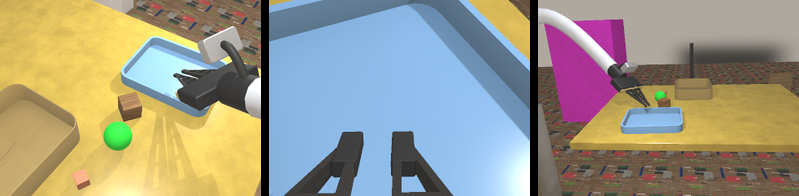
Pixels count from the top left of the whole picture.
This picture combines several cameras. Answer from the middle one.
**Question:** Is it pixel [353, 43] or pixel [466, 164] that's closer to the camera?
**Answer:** pixel [466, 164]

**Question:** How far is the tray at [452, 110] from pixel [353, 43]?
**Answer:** 88mm

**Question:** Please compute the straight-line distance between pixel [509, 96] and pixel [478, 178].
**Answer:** 71mm

